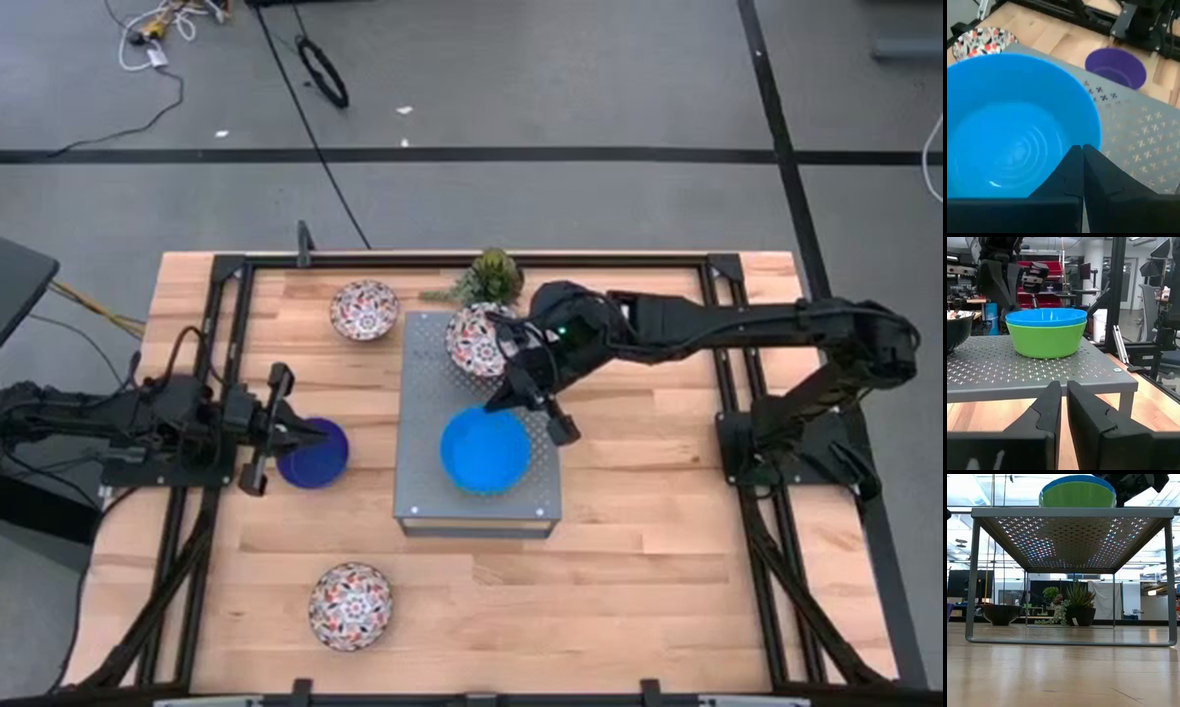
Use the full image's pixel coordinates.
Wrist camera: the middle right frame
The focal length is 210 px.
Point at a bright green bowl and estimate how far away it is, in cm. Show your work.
Pixel: (1045, 340)
Edges: (1012, 340), (1080, 340)
Span in pixels = 1080 - 1012 = 68 px
True span ≈ 9.4 cm
Depth = focal length * true span / span in pixels = 210 * 9.4 / 68 = 29.0 cm
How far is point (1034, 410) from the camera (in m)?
0.072
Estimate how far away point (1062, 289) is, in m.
3.616
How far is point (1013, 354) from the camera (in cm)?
30.3
